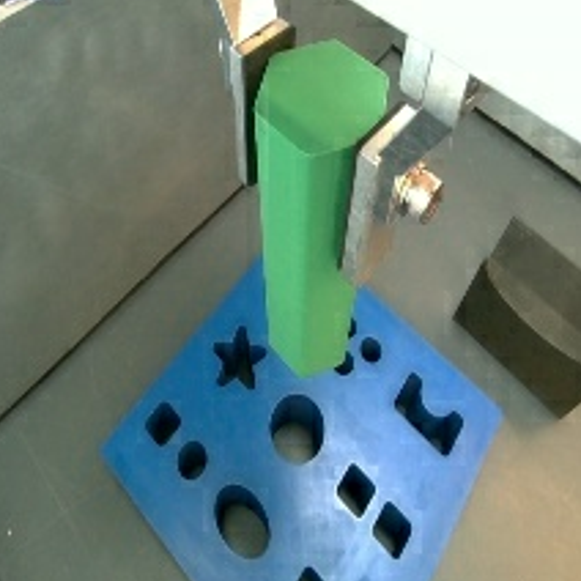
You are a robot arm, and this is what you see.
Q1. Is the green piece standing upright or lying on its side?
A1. Standing upright

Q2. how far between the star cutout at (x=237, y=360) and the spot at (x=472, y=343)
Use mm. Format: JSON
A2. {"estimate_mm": 236}

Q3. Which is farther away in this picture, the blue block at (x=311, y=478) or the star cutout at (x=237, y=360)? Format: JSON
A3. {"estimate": "star cutout"}

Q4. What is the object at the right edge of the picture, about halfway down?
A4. A dark block with a curved face

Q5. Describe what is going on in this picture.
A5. A gripper with metal fingers is holding a green hexagonal piece over a blue board. The board has holes of several shapes cut into it, and it rests on a grey surface. A dark block with a curved face sits nearby.

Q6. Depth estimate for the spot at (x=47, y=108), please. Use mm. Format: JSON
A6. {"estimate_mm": 382}

